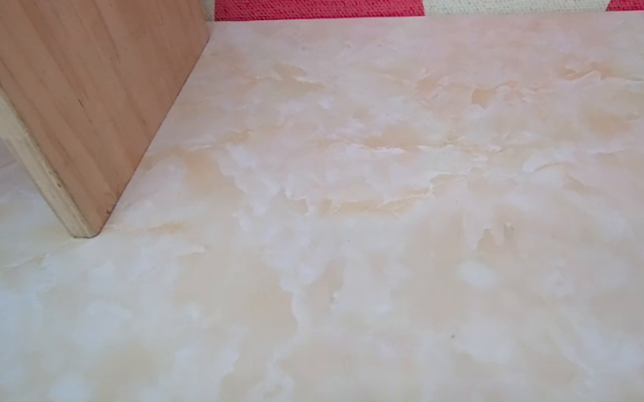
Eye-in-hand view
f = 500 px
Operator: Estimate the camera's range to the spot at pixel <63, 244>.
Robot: It's roughly 26.6 centimeters from the lens.
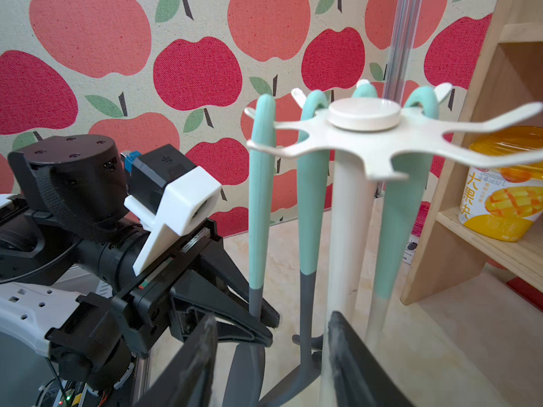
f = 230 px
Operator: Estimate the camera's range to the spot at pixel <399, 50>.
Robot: It's roughly 60.3 centimeters from the lens.
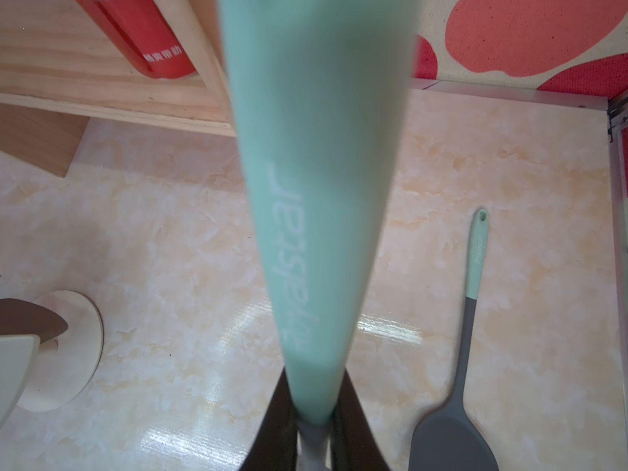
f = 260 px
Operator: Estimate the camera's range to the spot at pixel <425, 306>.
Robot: It's roughly 33.5 centimeters from the lens.
